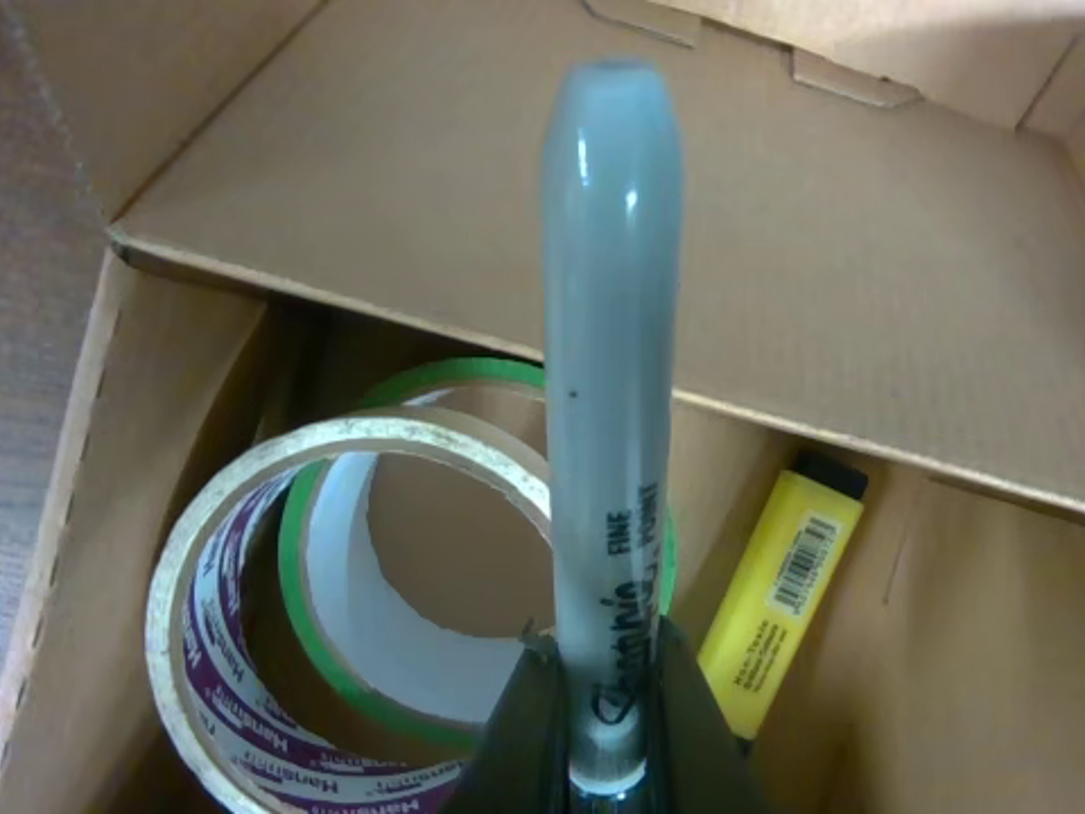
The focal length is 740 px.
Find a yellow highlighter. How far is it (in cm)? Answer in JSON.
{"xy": [814, 500], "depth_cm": 20.7}
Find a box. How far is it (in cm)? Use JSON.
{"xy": [1011, 297], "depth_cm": 15.7}
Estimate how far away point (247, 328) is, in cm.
15.4
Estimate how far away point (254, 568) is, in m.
0.164
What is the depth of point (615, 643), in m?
0.076
